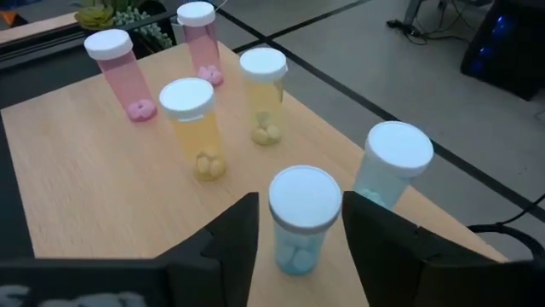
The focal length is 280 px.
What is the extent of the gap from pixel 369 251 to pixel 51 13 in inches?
139.42

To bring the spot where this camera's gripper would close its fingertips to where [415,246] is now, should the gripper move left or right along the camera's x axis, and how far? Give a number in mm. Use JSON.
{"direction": "right", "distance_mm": 22}

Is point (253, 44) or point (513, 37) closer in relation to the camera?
point (513, 37)

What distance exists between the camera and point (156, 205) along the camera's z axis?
6.59 inches

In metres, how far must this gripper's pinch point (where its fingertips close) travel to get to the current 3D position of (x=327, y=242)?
0.055

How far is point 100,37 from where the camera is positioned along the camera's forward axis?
0.570 feet

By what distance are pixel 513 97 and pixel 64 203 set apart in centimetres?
237.0

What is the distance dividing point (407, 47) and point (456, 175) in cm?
123.8

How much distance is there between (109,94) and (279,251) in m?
0.204

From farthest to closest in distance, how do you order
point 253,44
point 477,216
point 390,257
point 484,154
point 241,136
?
point 253,44 > point 484,154 > point 477,216 > point 241,136 > point 390,257

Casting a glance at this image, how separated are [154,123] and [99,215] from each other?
79 mm

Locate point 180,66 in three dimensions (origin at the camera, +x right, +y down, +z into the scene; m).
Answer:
(-0.088, -0.084, 0.260)

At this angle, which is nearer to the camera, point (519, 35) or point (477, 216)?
point (477, 216)

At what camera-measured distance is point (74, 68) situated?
0.519 meters

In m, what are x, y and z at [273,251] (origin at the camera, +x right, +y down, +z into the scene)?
(0.000, 0.052, 0.149)

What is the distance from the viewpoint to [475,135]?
1572mm

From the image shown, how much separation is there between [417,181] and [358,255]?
147.1cm

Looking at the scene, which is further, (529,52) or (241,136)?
(529,52)

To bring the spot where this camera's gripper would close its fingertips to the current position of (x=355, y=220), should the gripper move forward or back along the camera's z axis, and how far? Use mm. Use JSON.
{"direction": "back", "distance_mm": 17}

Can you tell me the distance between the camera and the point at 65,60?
536 millimetres

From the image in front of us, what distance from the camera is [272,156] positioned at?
0.190 m

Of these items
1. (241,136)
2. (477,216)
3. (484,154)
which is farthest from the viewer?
(484,154)

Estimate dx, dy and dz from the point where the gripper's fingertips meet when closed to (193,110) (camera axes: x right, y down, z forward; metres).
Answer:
(-0.048, -0.040, 0.021)

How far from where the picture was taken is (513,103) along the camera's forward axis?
5.711 feet

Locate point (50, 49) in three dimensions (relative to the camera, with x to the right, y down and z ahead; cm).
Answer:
(-44.5, -21.2, 54.4)

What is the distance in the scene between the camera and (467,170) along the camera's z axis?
1413mm

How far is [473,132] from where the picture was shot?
1.586 metres
